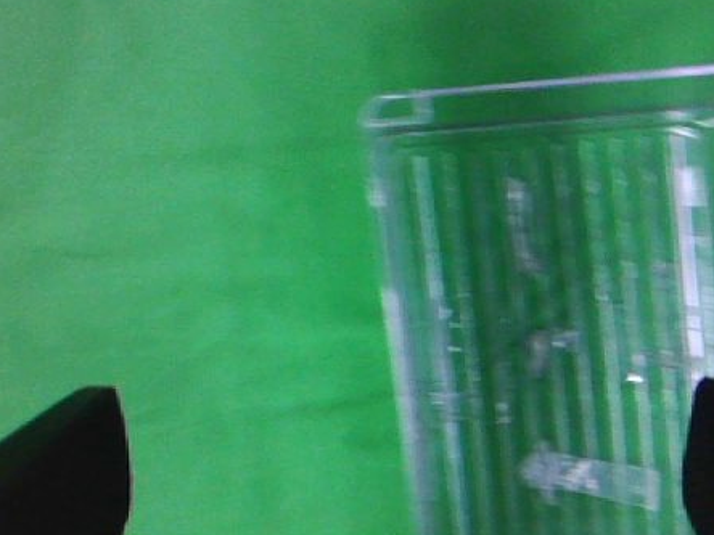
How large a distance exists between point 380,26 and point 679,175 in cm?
12.9

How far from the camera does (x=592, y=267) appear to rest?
1.010 ft

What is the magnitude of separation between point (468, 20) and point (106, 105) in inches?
5.57

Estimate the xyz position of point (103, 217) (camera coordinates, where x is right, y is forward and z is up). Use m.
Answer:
(-0.098, 0.316, 0.020)

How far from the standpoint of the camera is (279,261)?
315 mm

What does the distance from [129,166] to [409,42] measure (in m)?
0.118

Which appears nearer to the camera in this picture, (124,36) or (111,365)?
(124,36)

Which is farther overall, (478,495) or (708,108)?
(478,495)

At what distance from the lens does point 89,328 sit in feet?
1.062

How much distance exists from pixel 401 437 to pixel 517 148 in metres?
0.125

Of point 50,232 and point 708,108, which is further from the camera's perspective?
point 50,232

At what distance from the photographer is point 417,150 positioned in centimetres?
30.3

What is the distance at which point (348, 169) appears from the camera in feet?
1.008

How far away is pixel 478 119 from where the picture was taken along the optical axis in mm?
300

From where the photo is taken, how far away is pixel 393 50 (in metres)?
0.299

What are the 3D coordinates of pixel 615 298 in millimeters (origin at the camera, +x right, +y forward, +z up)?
(102, 309, -12)

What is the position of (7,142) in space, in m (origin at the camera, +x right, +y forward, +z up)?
(-0.133, 0.313, 0.048)

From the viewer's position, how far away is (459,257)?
31.0 centimetres

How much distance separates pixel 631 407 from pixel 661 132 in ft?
0.359

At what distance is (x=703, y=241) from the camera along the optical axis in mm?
303

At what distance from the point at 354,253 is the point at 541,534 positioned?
13.7 centimetres
